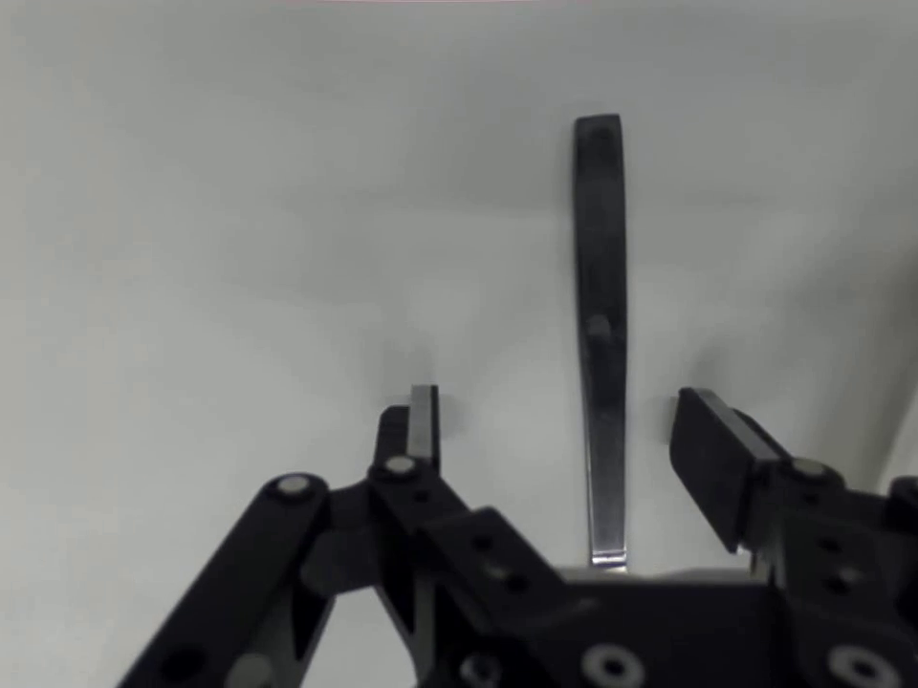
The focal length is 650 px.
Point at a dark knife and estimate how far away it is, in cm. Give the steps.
Position in the image: (602, 286)
Endpoints: (577, 341), (626, 340)
Span in the image = √((626 - 577)² + (341 - 340)²) = 49 px
Physical span ≈ 1.2 cm
Distance = focal length · physical span / span in the image = 650 · 1.2 / 49 = 15.9 cm
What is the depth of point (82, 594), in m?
0.18
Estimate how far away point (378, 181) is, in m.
0.15
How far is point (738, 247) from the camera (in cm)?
15.0
